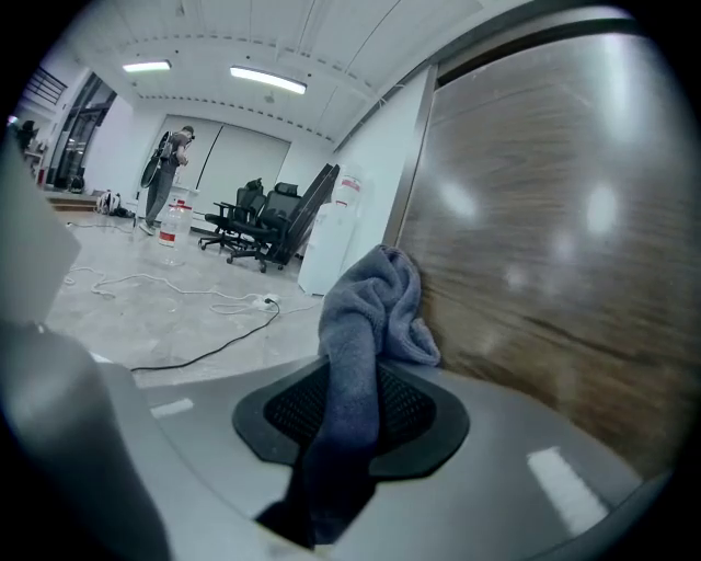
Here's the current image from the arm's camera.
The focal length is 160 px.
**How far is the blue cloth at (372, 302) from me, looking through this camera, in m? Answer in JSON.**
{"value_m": 0.10}

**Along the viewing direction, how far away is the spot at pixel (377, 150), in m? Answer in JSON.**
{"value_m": 1.43}

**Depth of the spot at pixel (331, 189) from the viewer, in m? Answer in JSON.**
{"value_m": 2.18}

